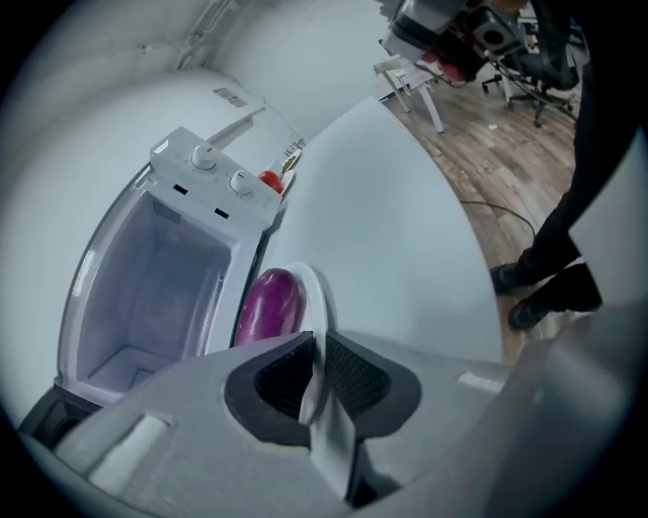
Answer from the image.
[INFO] the purple eggplant @ [268, 309] camera range: 12.5 cm.
[INFO] the point at [314, 307] camera distance: 12.9 cm.
[INFO] extra depth of the point at [263, 159] over the point at [261, 222]: 169.1 cm.
[INFO] the white plate @ [315, 296] camera range: 13.3 cm.
[INFO] closer to camera (the point at [409, 266] vs the point at [290, 203]): The point at [409, 266].
[INFO] depth of the point at [451, 235]: 7.9 cm.
[INFO] the point at [306, 179] depth value: 31.0 cm.
[INFO] dist the purple eggplant @ [268, 309] to the white plate @ [315, 296]: 4.2 cm.
